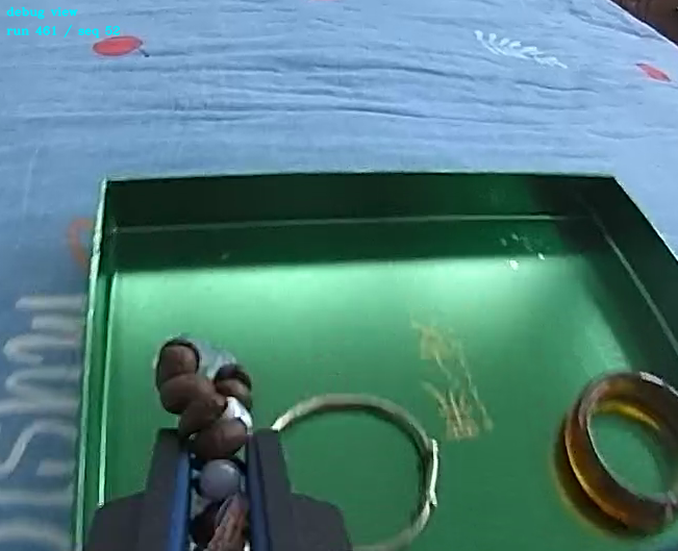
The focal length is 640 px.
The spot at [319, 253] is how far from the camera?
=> 32.6 centimeters.
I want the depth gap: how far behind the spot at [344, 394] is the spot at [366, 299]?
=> 4.6 centimeters.
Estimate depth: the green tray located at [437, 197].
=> 35.0 centimeters.
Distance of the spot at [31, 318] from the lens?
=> 26.8 centimeters.
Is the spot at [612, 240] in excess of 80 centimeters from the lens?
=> No.
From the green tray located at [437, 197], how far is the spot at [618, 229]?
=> 12.0 centimeters.
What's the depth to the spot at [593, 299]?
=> 33.4 centimeters.
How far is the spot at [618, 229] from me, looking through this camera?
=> 36.6 centimeters.
